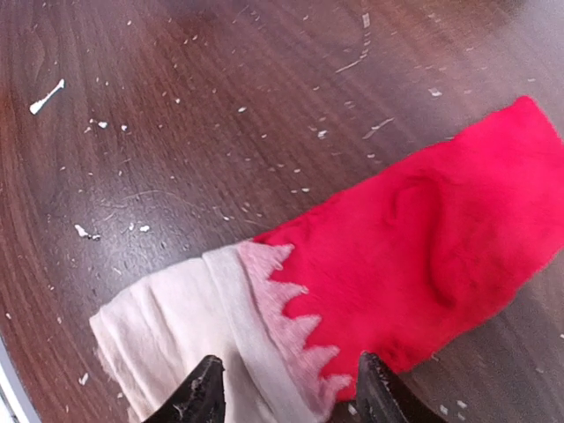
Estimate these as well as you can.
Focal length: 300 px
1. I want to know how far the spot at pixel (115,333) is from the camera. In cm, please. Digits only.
10.0
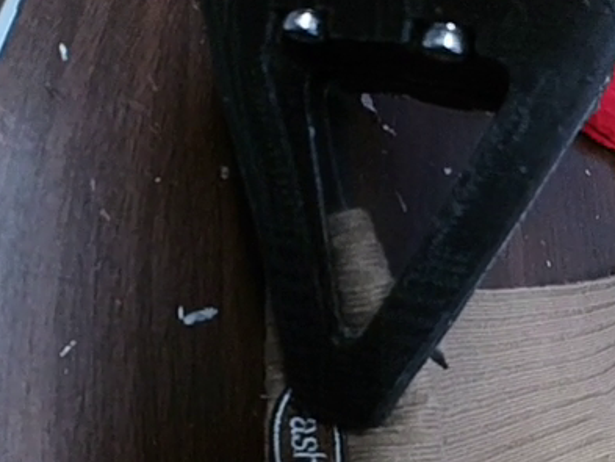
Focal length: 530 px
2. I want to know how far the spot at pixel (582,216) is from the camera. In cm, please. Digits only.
17.1
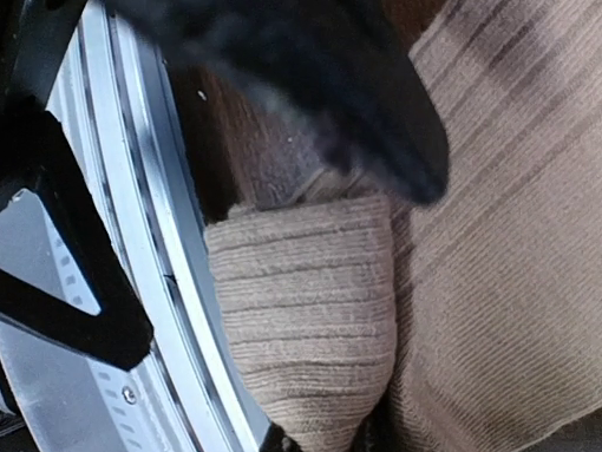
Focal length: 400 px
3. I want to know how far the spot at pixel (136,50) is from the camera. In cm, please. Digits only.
13.6
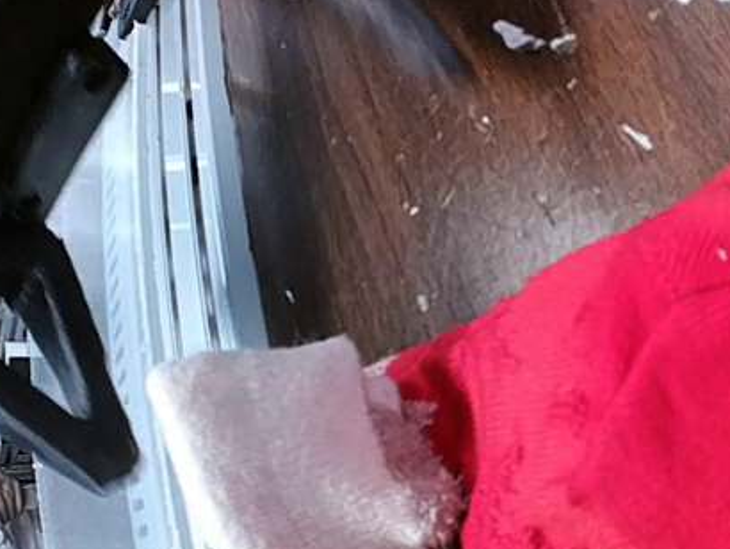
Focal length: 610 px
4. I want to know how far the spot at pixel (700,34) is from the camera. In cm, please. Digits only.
6.4
